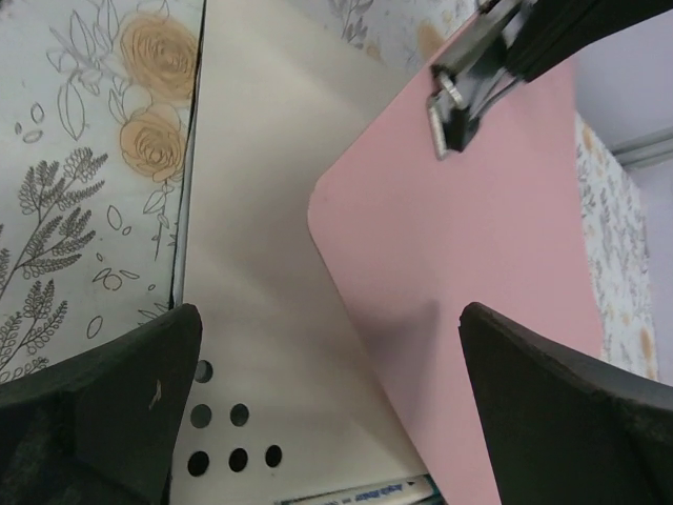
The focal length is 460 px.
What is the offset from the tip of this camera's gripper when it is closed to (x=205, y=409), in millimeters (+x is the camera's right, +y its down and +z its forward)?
(-43, 35, 7)

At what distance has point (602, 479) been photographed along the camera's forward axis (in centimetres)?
7.1

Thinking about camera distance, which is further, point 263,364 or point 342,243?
point 263,364

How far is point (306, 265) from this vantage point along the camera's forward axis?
20.4cm

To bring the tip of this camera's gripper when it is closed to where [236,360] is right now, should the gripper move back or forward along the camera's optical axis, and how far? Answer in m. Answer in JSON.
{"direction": "forward", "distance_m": 0.020}

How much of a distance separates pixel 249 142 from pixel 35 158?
0.268 ft

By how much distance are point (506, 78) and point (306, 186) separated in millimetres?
96

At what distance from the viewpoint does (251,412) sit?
0.167 meters

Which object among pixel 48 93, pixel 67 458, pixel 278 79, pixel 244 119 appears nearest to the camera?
pixel 67 458

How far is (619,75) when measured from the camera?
54.5cm

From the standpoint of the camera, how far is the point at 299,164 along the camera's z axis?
0.216m

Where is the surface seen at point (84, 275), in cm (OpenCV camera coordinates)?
(-8.7, 0.8, 15.4)

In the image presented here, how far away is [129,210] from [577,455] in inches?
6.21

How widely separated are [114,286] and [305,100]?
130 millimetres

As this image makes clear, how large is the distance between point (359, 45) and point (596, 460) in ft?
0.862

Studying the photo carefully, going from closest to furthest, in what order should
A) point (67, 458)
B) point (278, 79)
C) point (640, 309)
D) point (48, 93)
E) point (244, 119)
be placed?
point (67, 458) → point (48, 93) → point (244, 119) → point (278, 79) → point (640, 309)

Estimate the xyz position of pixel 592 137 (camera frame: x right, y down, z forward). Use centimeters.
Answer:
(31.4, -14.1, 56.0)

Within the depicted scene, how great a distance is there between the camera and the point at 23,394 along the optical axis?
7.5 centimetres

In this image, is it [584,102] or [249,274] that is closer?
[249,274]

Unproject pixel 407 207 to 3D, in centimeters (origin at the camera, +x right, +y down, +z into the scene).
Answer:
(2.3, -1.4, 14.8)

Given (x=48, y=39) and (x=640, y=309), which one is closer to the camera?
(x=48, y=39)

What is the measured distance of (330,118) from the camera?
0.786 feet

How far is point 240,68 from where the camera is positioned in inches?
8.16

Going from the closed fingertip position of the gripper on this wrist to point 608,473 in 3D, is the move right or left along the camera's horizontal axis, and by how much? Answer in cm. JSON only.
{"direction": "right", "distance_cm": 4.4}

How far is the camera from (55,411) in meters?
0.072

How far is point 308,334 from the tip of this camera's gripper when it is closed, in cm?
4.9

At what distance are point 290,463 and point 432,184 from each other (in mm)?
117
